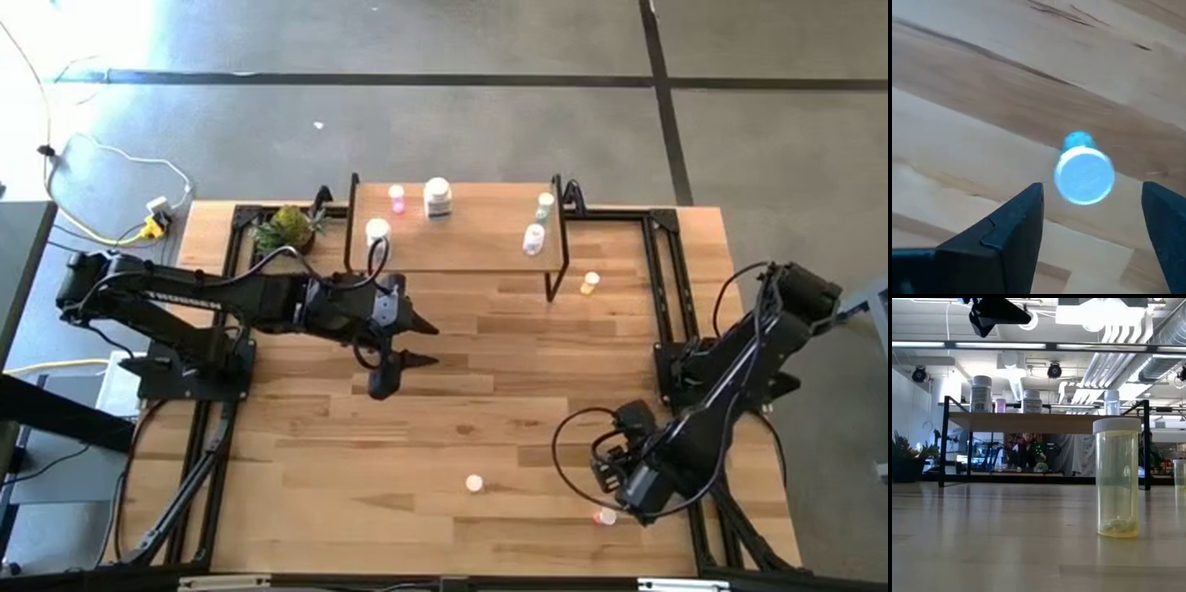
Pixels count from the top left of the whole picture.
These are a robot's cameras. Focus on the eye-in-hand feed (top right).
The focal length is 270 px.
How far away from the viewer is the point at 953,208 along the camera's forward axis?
0.203m

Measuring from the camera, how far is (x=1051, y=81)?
173 millimetres

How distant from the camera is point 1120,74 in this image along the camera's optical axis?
16.8 centimetres

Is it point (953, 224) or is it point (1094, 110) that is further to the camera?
point (953, 224)

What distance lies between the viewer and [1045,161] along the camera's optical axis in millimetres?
187

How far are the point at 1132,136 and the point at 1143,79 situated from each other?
39 mm

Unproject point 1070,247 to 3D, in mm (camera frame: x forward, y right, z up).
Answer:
(203, 25, -77)

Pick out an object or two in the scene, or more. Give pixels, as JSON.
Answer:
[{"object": "white cap", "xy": [1084, 176]}]

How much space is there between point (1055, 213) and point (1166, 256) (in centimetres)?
12.0

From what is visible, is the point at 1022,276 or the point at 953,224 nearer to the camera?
the point at 1022,276

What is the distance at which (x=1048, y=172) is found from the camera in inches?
7.46

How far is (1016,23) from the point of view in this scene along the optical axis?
16.7cm

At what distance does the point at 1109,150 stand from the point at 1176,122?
50mm

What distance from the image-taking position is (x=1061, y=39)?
6.55 inches

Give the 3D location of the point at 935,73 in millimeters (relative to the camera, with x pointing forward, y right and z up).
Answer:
(179, -66, 47)

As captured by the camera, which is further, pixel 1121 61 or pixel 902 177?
pixel 902 177

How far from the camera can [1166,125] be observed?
0.173 m

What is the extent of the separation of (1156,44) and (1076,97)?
0.198 feet
